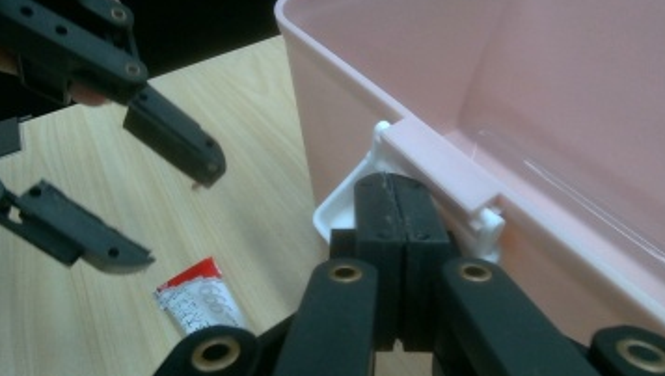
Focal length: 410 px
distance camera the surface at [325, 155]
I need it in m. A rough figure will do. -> The depth is 0.18 metres.
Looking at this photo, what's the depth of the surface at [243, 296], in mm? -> About 214 millimetres from the camera.
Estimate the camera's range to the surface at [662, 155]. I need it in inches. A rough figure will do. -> That's 8 inches.
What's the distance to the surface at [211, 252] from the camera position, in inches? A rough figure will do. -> The camera is 9 inches from the surface at [211, 252].
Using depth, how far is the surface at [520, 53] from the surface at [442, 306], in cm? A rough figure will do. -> Close to 22 centimetres.
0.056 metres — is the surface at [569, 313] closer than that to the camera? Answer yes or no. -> No
